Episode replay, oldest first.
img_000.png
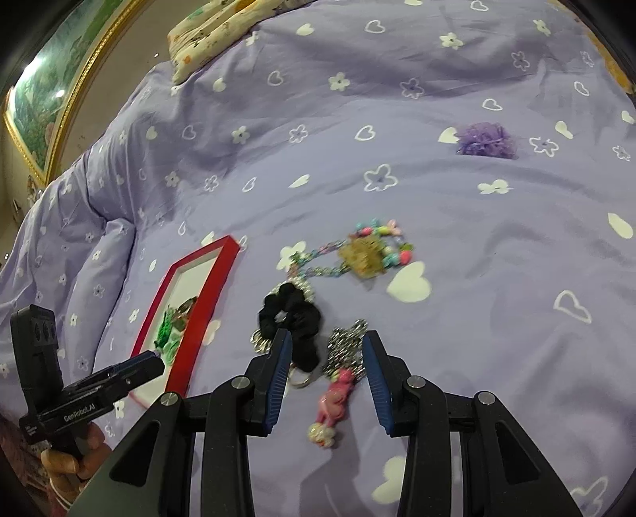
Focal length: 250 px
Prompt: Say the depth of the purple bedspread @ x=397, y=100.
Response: 35.3cm

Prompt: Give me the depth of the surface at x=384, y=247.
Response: 21.8cm

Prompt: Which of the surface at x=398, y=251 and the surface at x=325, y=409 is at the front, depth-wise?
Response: the surface at x=325, y=409

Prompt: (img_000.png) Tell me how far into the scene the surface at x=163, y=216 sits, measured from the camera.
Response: 59.1cm

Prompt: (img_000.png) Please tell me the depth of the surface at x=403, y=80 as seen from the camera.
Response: 32.5cm

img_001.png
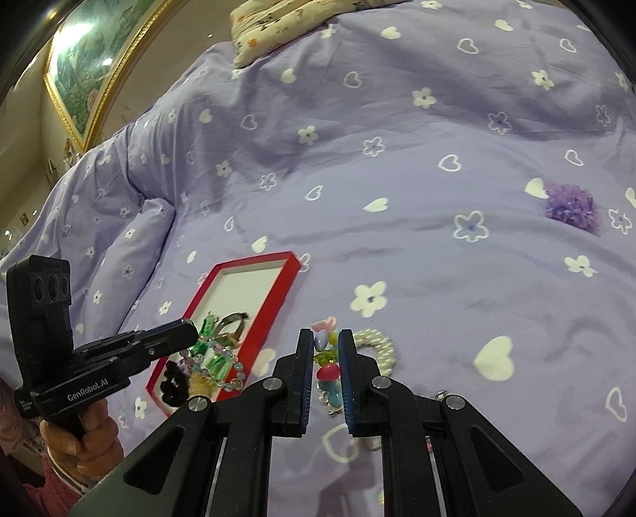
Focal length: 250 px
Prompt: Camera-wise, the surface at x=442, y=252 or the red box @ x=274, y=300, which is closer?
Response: the surface at x=442, y=252

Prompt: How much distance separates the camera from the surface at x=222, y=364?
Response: 28.9cm

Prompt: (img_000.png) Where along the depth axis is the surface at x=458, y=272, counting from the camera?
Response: 17.3cm

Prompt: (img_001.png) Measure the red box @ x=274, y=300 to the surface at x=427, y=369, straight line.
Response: 20.5cm

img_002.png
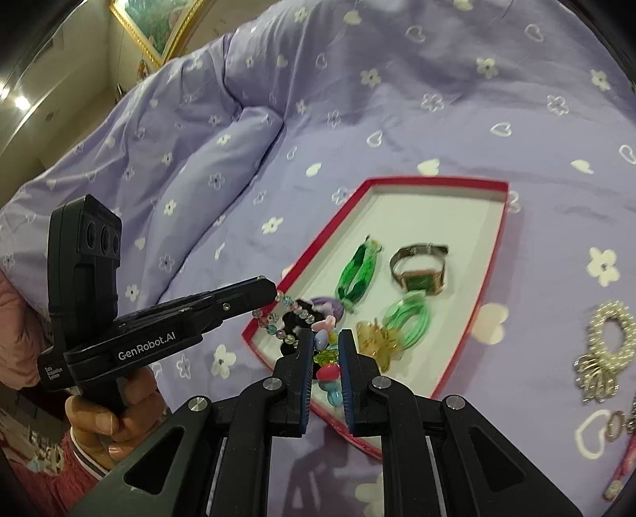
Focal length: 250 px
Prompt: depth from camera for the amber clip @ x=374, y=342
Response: 18.7cm

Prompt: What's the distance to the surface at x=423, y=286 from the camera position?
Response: 20.5cm

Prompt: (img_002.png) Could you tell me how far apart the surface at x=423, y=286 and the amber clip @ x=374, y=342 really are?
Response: 6.8cm

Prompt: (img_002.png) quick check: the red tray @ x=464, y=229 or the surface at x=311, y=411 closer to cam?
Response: the surface at x=311, y=411

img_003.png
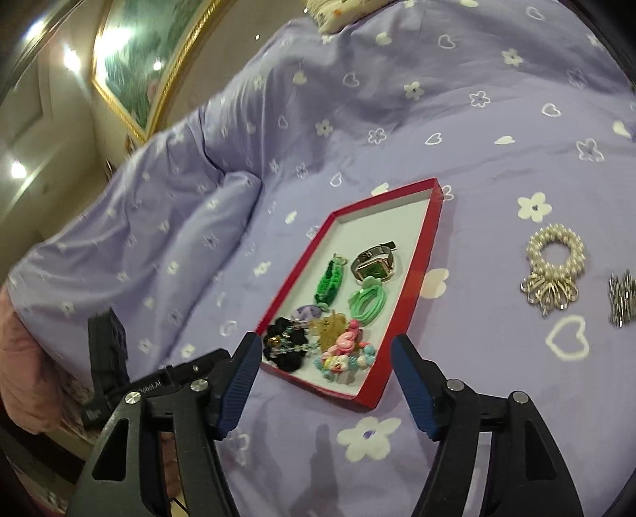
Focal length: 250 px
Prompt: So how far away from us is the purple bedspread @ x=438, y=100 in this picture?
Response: 36.4cm

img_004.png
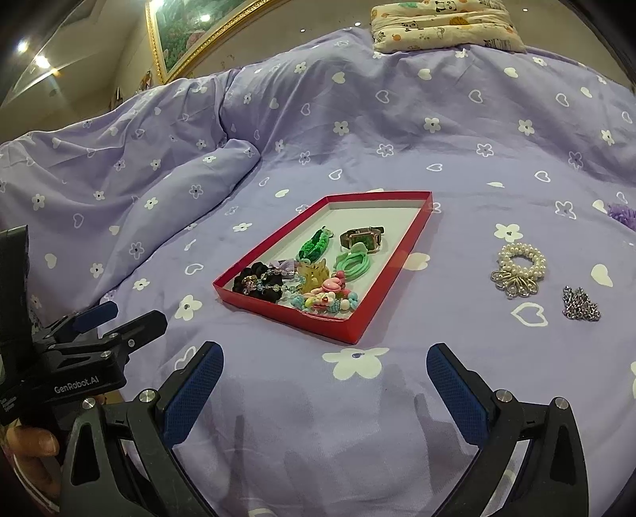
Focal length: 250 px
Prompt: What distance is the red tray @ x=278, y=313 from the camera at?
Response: 22.4cm

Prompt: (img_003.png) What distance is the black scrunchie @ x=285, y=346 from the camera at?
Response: 27.7cm

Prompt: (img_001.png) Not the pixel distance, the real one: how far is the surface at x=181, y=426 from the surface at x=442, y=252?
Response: 26.8cm

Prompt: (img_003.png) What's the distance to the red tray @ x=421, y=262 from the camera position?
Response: 22.9cm

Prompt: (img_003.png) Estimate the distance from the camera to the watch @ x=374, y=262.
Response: 26.1cm

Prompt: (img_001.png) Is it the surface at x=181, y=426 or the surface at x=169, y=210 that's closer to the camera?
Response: the surface at x=181, y=426

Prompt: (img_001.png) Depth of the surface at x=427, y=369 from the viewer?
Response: 18.2cm

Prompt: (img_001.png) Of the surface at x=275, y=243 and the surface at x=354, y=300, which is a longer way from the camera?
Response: the surface at x=275, y=243

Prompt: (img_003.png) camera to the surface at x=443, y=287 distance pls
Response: 20.5cm

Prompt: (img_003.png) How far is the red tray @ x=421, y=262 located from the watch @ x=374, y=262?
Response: 5.3cm

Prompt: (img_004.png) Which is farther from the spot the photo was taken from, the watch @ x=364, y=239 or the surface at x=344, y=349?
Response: the watch @ x=364, y=239

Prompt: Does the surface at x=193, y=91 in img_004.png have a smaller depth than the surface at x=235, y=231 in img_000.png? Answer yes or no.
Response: no

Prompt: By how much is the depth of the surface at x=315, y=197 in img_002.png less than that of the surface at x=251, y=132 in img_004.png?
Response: 33.9cm

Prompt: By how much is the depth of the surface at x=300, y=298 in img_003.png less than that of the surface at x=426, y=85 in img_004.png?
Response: 7.8cm

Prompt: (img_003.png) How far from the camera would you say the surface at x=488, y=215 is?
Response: 21.9cm

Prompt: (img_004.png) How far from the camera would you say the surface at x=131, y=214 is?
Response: 53.5cm

